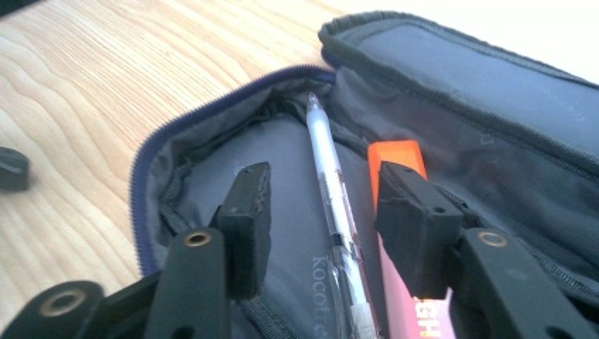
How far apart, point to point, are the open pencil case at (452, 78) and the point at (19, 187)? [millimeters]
249
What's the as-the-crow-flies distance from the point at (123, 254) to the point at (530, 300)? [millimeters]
163
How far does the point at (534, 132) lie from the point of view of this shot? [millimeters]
121
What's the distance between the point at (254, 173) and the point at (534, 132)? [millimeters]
112
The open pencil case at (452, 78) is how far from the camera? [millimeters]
156
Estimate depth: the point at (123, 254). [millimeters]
152
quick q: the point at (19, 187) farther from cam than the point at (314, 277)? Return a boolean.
True
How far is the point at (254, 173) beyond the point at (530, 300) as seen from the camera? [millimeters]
42
